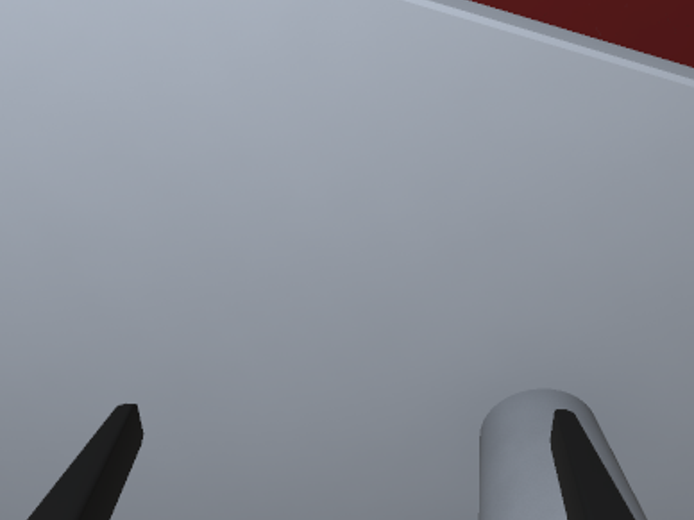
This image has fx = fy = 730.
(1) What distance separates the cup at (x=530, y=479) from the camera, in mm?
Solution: 262 mm.
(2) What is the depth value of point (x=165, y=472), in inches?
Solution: 13.6 in.
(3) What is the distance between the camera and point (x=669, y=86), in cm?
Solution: 24.2 cm.
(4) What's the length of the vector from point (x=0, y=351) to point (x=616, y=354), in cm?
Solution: 25.8 cm.
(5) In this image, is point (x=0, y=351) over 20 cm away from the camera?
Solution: Yes.
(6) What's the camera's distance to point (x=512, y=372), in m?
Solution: 0.305 m.
